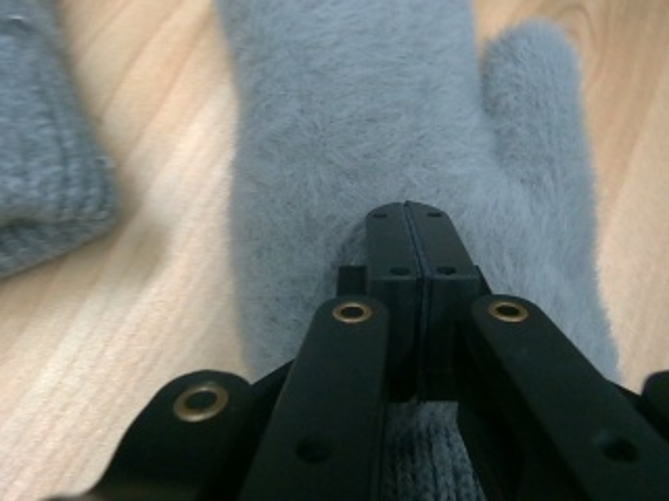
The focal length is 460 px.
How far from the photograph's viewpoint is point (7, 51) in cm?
11.9

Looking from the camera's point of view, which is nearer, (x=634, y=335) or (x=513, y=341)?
(x=513, y=341)

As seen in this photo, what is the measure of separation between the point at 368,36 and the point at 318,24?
0.016 metres

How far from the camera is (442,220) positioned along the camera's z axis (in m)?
0.102

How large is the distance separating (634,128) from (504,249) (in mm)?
81

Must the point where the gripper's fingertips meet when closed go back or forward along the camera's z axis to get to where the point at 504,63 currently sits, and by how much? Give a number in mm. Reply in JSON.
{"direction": "forward", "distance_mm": 30}

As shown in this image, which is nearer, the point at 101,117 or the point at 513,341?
the point at 513,341

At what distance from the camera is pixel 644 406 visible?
0.055 meters

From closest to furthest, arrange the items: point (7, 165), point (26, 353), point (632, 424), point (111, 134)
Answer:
point (632, 424), point (7, 165), point (26, 353), point (111, 134)

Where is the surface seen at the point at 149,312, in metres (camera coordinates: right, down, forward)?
(-0.049, 0.016, 0.125)

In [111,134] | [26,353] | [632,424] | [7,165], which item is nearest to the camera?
[632,424]

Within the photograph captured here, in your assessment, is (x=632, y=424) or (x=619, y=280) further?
(x=619, y=280)

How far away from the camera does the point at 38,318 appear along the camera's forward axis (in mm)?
124

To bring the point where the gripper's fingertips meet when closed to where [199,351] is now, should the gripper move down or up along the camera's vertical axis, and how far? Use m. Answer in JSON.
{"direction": "down", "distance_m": 0.024}

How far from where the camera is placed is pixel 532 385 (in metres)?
0.056

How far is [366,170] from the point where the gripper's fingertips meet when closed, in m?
0.029

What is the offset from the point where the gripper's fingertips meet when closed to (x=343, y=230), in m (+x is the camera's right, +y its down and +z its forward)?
(-0.017, -0.007, 0.004)

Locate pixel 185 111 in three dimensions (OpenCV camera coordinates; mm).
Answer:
(-47, -44, 147)

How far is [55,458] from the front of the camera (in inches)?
4.43

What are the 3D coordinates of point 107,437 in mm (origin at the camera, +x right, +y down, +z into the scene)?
(-55, 45, 114)

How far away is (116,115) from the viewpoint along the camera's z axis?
14.5 cm

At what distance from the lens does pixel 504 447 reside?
0.061 meters

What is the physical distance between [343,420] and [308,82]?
0.106 meters

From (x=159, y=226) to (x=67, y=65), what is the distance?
6.6 cm

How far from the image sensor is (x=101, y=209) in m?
0.110

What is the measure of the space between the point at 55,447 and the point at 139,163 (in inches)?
3.07

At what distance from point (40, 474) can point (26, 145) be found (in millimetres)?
76
